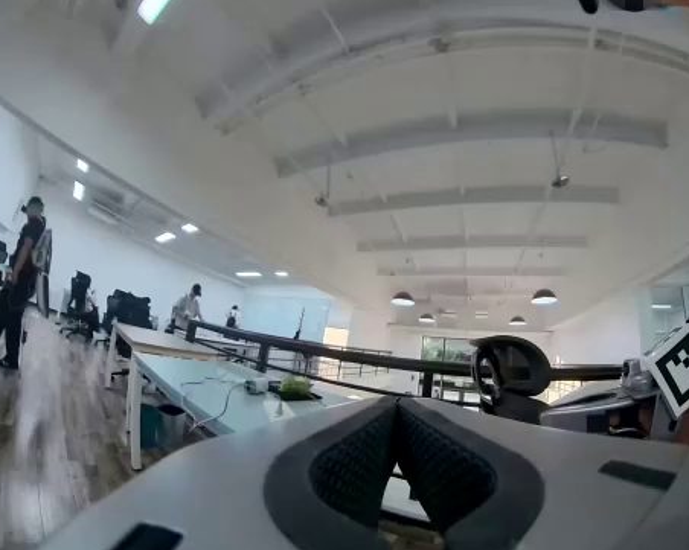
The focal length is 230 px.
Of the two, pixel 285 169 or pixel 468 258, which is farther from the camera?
pixel 468 258

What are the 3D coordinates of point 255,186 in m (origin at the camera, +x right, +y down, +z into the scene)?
(-1.391, -1.343, 3.441)

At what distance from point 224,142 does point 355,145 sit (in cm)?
181.9

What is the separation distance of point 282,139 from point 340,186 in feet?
4.37

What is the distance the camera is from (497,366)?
1.663 ft

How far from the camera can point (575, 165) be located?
2.14m

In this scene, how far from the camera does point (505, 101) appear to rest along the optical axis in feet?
5.99

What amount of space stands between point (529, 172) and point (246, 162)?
4286 millimetres

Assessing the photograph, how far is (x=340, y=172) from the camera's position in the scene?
370.1 cm

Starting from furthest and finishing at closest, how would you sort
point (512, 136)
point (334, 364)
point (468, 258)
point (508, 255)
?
point (334, 364), point (468, 258), point (508, 255), point (512, 136)

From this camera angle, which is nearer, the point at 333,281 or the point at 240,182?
the point at 240,182

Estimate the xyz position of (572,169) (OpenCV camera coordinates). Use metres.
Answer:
(3.285, -1.671, 2.239)

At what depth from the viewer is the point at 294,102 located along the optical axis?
248.2 cm

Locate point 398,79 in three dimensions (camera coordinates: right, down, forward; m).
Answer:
(0.476, -2.098, 2.010)

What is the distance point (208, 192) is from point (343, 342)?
14.407 ft

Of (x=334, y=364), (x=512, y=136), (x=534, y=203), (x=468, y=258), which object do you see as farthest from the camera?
(x=334, y=364)

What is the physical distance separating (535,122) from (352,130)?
231.3 centimetres

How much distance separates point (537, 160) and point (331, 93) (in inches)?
114.61

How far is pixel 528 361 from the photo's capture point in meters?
0.42

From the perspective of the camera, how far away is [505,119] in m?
2.03

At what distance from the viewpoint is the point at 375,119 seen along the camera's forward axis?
2604mm

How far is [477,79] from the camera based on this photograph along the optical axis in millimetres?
1734

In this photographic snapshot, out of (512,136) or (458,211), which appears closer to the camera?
(512,136)
